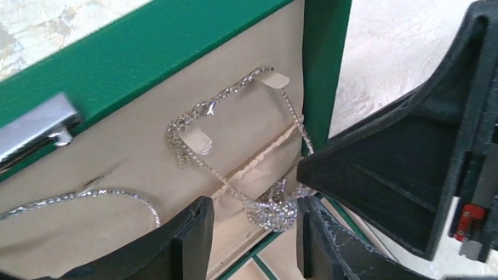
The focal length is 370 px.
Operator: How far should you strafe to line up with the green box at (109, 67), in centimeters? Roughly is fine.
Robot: Left: 4 cm.
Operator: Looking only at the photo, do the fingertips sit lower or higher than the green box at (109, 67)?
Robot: Lower.
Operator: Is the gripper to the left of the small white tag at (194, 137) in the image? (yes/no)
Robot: No.
